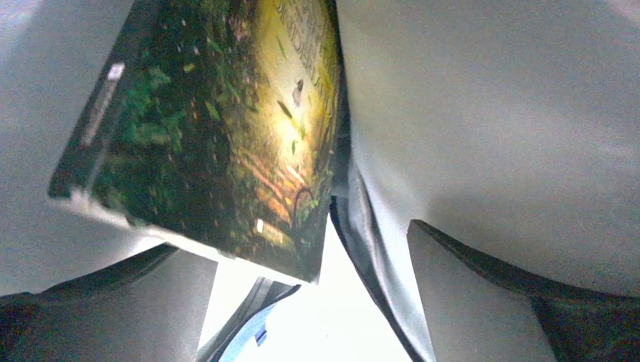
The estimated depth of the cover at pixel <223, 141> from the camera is 10.0 centimetres.
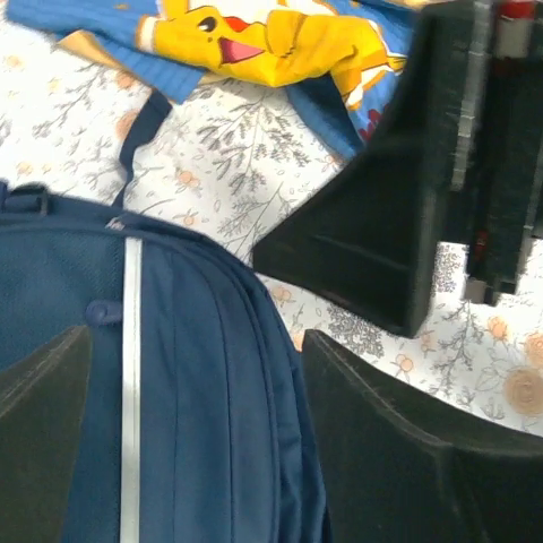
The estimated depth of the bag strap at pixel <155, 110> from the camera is 44.8 centimetres.
